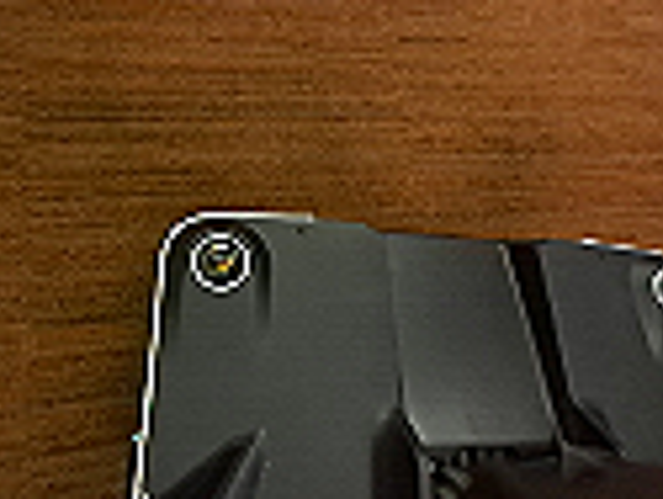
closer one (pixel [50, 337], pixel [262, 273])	Pixel [262, 273].
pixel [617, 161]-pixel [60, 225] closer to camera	Pixel [60, 225].
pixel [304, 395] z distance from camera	44.0 centimetres.
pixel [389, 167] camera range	86.4 centimetres.
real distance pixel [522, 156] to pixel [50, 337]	85.3 centimetres.
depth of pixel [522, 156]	92.6 centimetres.
